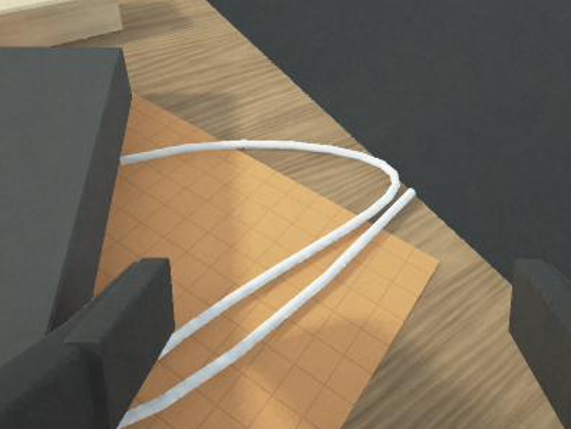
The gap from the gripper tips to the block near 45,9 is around 21.5 centimeters.
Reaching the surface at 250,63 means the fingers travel 5.0 centimeters left, 5.7 centimeters up and 15.0 centimeters forward.
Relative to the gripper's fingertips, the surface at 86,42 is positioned 13.7 centimeters left, 6.8 centimeters up and 14.9 centimeters forward.
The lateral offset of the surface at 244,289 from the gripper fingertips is 3.3 centimeters left.
